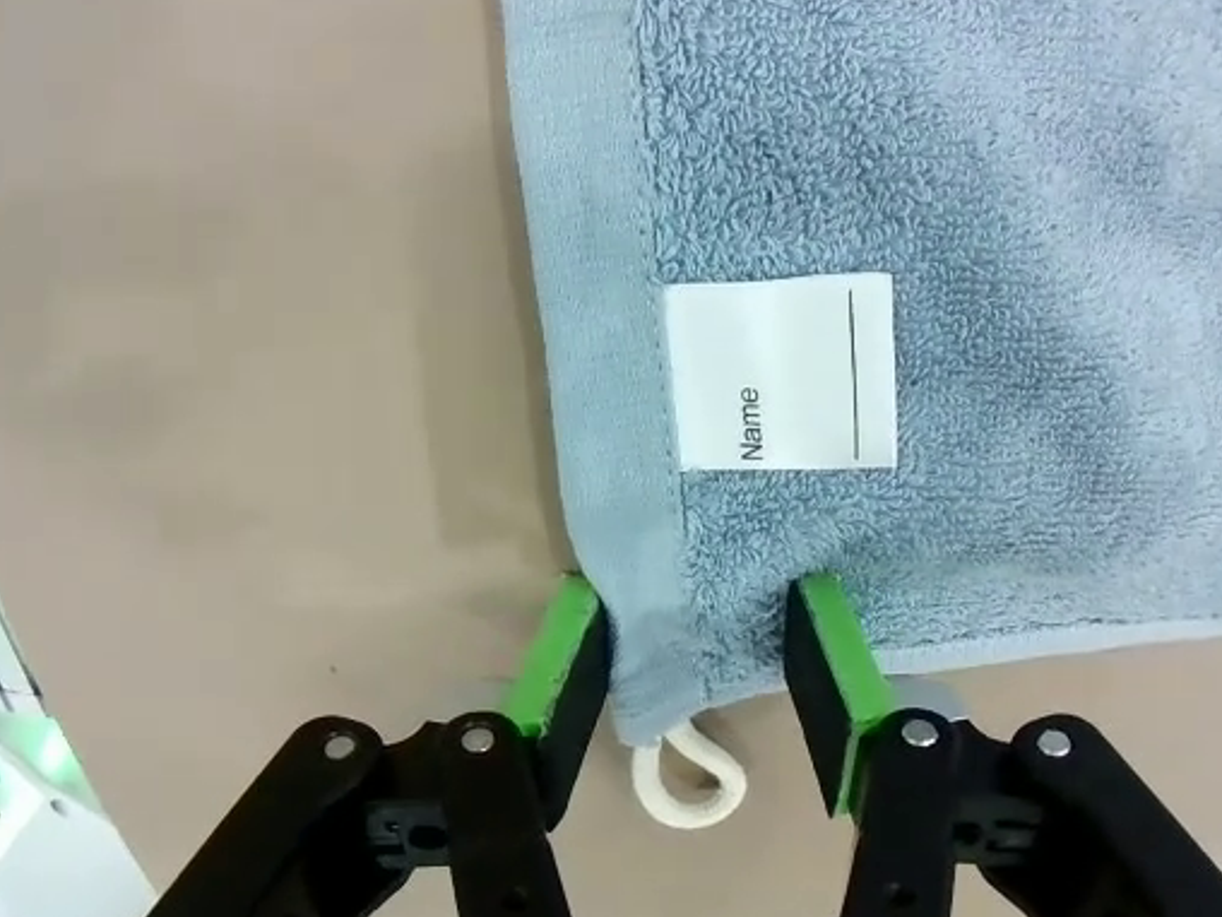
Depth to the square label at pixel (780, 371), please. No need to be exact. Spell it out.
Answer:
thirteen centimetres
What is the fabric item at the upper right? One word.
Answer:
Towel
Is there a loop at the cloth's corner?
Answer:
Yes, a pale cord loop sticks out from the corner.
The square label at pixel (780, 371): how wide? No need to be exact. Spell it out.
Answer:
four centimetres
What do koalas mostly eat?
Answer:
Eucalyptus leaves
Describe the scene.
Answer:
A black gripper with green-edged fingers is positioned around the corner of a blue-grey terry cloth on a beige surface. The cloth has a white tag and a pale cord loop at its corner. Part of a white object with a green glow shows at the lower left.
